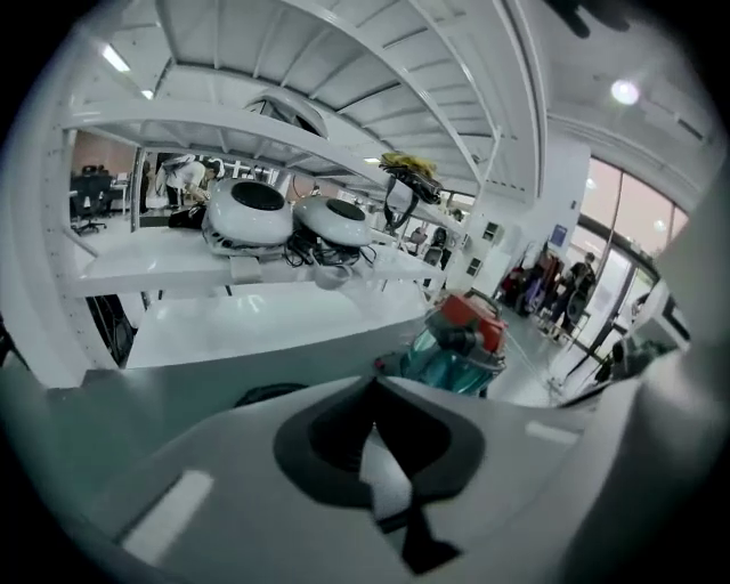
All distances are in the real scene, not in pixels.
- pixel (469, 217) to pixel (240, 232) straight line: 1422 mm
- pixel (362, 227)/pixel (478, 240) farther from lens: Pixel (478, 240)
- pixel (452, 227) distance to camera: 1031 mm
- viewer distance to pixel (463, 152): 734 mm
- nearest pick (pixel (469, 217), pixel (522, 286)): Pixel (469, 217)
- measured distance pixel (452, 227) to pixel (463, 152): 467 mm
